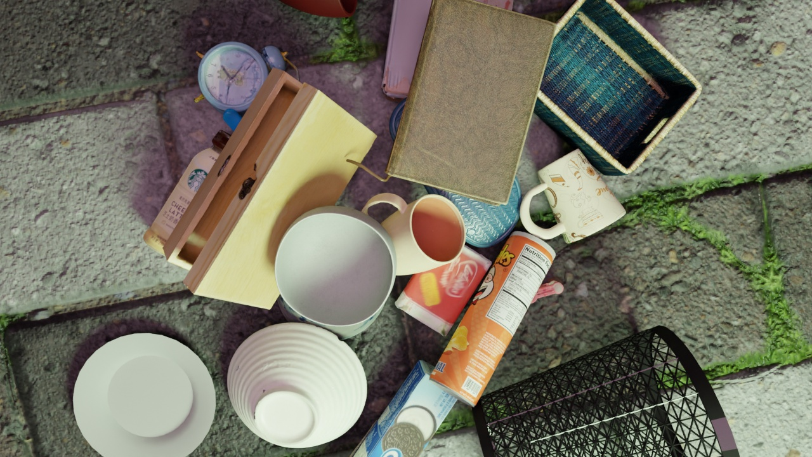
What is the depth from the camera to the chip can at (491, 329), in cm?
70.7
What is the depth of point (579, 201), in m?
0.683
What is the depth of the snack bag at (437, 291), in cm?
74.2
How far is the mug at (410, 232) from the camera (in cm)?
69.1
